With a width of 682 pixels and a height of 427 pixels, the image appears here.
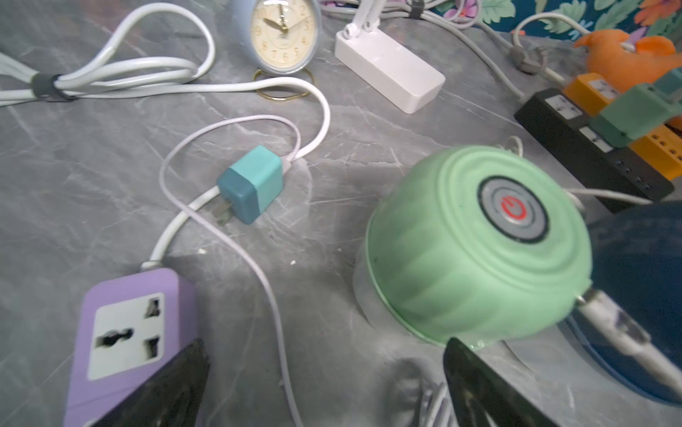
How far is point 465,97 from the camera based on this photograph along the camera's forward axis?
12.72 inches

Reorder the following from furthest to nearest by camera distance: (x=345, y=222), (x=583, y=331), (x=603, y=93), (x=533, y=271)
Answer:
(x=603, y=93) > (x=345, y=222) > (x=583, y=331) > (x=533, y=271)

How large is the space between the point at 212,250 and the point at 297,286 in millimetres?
71

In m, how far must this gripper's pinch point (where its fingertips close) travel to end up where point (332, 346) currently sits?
0.076

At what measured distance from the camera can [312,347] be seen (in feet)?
0.530

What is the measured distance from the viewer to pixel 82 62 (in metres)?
0.262

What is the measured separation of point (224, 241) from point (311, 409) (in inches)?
4.91

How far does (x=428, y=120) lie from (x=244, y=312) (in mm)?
278

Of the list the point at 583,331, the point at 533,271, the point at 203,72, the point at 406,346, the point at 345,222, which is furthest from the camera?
the point at 203,72

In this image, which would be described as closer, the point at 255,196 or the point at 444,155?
the point at 444,155

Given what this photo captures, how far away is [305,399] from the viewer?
14.8 centimetres

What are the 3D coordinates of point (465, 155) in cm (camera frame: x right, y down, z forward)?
(5.9, -2.4, 10.3)

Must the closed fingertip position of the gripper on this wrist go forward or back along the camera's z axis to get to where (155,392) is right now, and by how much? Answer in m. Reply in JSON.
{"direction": "back", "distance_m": 0.027}

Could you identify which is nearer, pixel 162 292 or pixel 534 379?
pixel 162 292

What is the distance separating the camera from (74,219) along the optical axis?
182 mm

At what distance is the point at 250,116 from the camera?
0.827ft

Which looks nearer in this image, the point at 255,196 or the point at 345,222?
the point at 255,196

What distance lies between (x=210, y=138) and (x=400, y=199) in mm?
208

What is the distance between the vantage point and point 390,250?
0.107 meters

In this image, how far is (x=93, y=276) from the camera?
6.51 inches

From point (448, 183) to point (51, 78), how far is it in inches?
13.63

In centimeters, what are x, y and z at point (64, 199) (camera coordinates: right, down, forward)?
(-21.0, -1.2, 18.8)

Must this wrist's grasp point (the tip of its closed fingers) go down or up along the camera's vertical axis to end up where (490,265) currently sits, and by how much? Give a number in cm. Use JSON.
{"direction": "up", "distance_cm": 3.4}

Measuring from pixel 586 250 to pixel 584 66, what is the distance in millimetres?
530

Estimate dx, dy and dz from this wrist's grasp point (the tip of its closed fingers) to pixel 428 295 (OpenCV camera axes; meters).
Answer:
(0.041, -0.020, 0.002)

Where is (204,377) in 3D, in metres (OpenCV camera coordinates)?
(-0.048, 0.059, 0.092)

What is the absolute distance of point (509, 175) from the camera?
0.335ft
